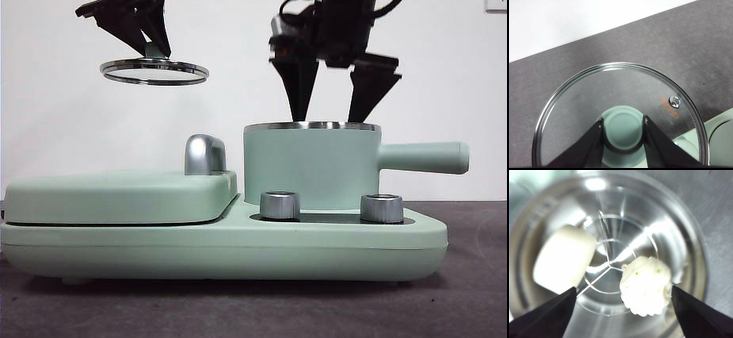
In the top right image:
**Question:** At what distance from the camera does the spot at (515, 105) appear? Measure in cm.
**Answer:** The spot at (515, 105) sits 39 cm from the camera.

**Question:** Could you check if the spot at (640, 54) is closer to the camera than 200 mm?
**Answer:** No.

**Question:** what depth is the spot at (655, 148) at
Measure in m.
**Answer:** The spot at (655, 148) appears at a camera distance of 0.08 m.

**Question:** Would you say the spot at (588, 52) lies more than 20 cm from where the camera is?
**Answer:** Yes.

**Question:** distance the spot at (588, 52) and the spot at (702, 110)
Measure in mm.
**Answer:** The spot at (702, 110) lies at a distance from the spot at (588, 52) of about 352 mm.

